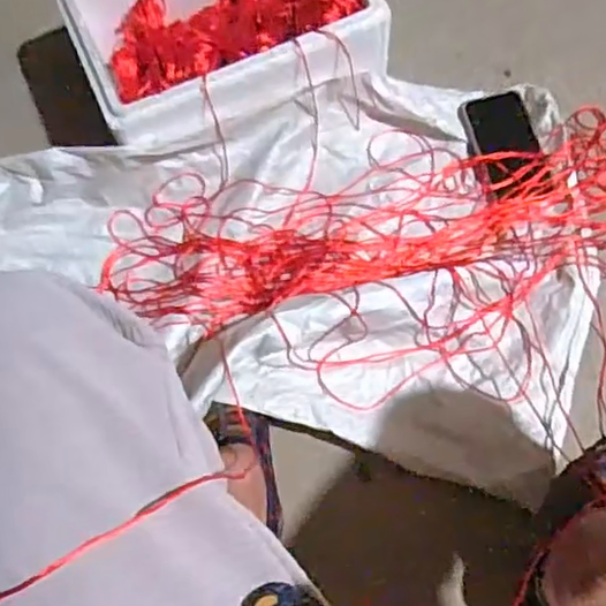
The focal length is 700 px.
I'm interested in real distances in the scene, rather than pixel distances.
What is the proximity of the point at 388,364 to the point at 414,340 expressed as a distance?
0.140 feet

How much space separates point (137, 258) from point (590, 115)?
60.4cm

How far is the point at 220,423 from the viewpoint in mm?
738

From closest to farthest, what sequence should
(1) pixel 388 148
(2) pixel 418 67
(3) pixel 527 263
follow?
(3) pixel 527 263 → (1) pixel 388 148 → (2) pixel 418 67

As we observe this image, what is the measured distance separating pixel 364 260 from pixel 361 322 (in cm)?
12.4

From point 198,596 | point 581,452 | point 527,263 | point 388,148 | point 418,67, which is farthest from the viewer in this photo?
point 418,67

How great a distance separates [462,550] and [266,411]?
25.6 centimetres

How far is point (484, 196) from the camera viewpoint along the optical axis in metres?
0.885

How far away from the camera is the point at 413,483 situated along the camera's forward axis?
29.62 inches

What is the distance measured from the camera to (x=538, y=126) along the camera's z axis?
0.901 meters

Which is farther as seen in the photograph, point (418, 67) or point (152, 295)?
point (418, 67)

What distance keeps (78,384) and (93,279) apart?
551mm

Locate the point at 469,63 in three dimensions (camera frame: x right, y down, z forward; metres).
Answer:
(0.256, -0.364, 1.107)

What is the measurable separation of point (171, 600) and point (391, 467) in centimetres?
45.3

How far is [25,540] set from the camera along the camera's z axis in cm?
31.4

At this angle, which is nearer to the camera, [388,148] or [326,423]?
[326,423]

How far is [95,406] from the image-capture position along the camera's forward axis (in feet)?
1.145

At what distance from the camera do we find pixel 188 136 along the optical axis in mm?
831

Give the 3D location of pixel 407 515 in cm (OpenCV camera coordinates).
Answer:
(11.3, 23.1, 74.6)

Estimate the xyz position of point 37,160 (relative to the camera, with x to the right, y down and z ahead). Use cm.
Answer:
(-30.1, -15.9, 81.4)

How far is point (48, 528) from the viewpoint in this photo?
317 millimetres

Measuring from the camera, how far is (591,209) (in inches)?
34.27

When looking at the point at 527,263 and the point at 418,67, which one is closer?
the point at 527,263
